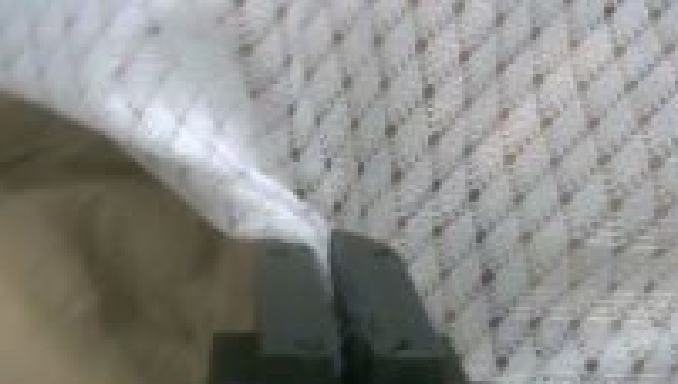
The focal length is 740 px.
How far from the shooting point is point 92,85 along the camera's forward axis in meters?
0.104

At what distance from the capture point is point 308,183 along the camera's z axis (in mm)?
121

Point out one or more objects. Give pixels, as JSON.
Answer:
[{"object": "mesh bag", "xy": [585, 143]}]

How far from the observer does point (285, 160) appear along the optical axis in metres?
0.119

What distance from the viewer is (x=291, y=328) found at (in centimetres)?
8.1

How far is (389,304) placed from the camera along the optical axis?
0.086 metres

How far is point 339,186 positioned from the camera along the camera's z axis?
123 mm
